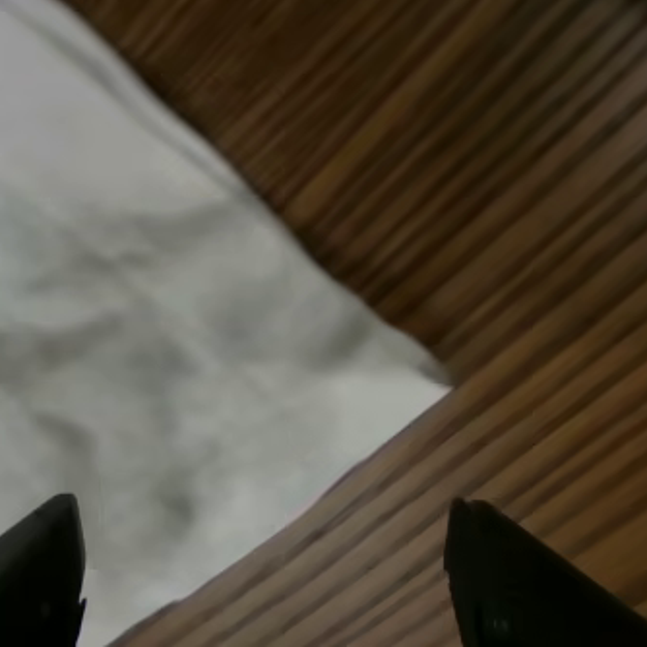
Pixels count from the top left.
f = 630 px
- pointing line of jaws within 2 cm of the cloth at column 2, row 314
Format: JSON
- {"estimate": false}
